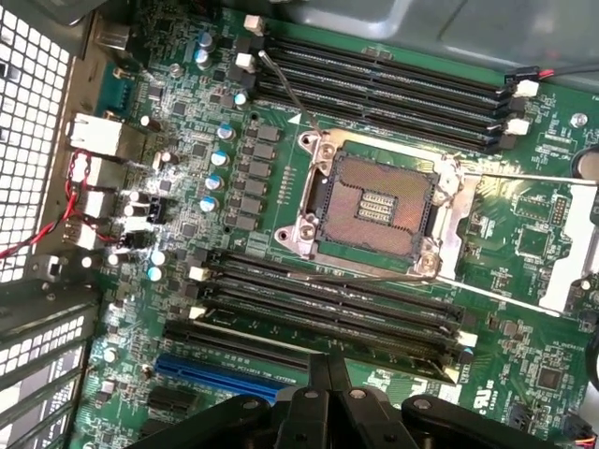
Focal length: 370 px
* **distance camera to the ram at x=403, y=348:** 21cm
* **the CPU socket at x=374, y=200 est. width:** 6cm
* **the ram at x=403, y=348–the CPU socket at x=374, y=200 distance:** 9cm
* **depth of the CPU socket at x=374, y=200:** 21cm
